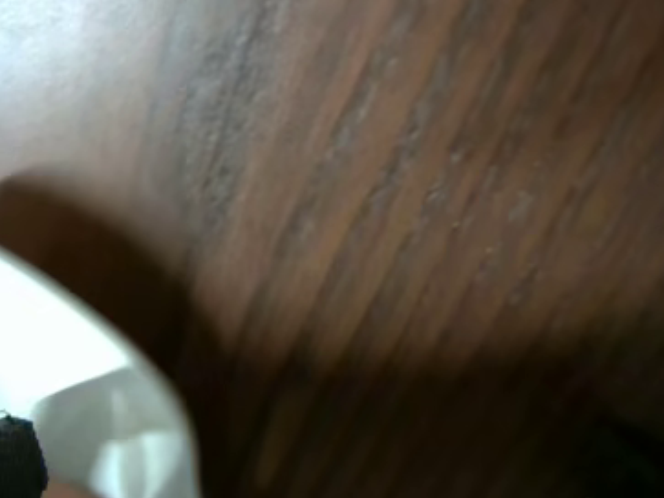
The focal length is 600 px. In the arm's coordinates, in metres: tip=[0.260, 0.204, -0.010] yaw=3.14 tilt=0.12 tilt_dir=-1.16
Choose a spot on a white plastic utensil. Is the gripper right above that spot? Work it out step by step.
White plastic utensil: pixel (0, 343)
Where the gripper would land: (303, 440)
Error right in the image ≈ -0.044 m
Error up in the image ≈ 0.020 m
Image right, in the arm's axes = (cos(yaw), sin(yaw)) = (cos(3.14), sin(3.14)) = (-1.000, 0.002)
Image up, in the arm's axes = (-sin(yaw), cos(yaw)) = (-0.002, -1.000)
Move = error right * image right + error up * image up = -0.044 * (-1.000, 0.002) + 0.020 * (-0.002, -1.000) = (0.044, -0.020) m
Target = tip + move = (0.260, 0.204) + (0.044, -0.020) = (0.304, 0.184) m
Length of the move = sqrt(0.044^2 + (-0.020)^2) = 0.048 m
Lined up (within 0.02 m)? 0.048 >= 0.02, so no
